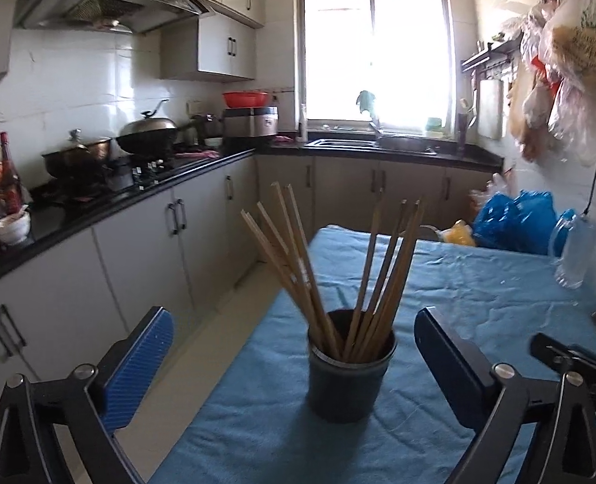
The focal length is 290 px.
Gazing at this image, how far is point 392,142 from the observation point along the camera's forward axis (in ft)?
4.995

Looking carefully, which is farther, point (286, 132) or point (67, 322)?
point (286, 132)

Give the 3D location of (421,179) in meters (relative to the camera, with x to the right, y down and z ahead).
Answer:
(0.652, -0.326, 1.403)

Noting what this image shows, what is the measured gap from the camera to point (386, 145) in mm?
1546

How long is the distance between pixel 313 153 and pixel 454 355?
1.539 m

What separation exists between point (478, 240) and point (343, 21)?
1823mm

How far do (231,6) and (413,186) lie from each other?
4.957 feet

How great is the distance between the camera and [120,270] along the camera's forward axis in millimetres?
793

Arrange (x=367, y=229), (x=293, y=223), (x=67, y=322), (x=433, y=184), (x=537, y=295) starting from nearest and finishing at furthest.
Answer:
1. (x=293, y=223)
2. (x=537, y=295)
3. (x=67, y=322)
4. (x=433, y=184)
5. (x=367, y=229)

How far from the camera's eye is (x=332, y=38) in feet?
5.686

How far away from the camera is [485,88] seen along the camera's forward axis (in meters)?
1.270

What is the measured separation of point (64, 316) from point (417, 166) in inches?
63.65

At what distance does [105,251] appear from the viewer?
0.725 m

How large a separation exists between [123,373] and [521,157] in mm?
1479

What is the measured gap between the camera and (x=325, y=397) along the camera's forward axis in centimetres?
24.0

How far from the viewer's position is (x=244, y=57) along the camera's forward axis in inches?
67.01

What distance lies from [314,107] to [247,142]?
719 millimetres

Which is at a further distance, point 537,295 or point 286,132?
point 286,132

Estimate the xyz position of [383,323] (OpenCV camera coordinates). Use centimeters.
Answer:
(7.8, 7.5, 25.0)

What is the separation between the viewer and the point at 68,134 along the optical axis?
903 mm

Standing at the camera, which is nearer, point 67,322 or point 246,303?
point 67,322

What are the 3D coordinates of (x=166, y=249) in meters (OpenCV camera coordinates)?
(-0.493, 0.031, 1.007)

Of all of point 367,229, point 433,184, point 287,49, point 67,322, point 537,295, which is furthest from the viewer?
point 287,49
